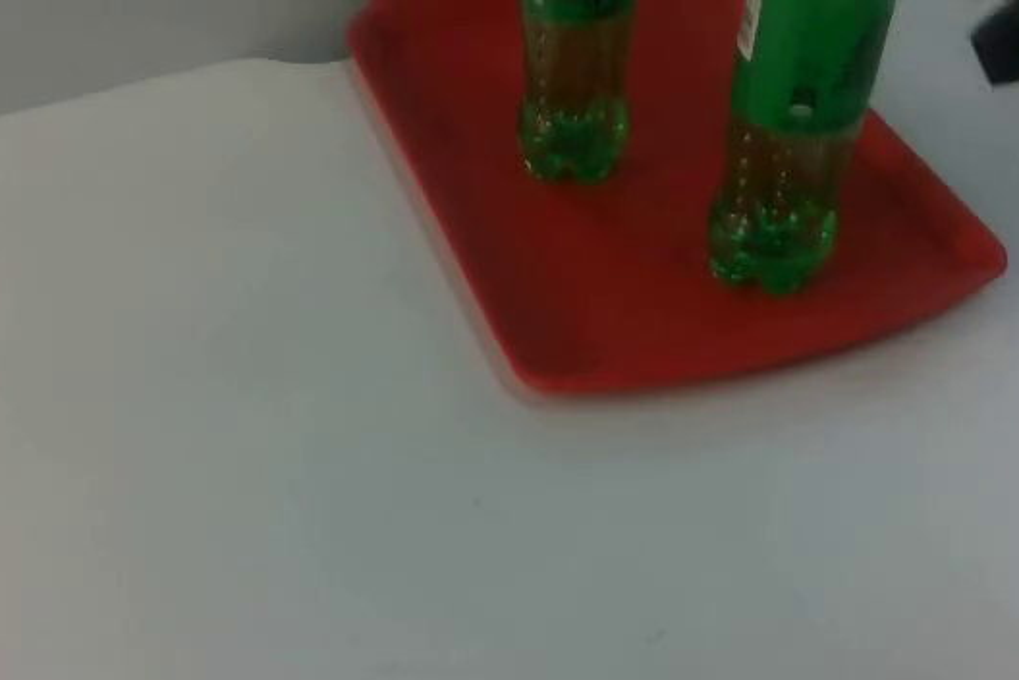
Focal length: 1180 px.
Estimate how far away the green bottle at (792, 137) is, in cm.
51.4
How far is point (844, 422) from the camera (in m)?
0.534
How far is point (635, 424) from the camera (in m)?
0.533
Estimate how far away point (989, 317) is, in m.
0.578
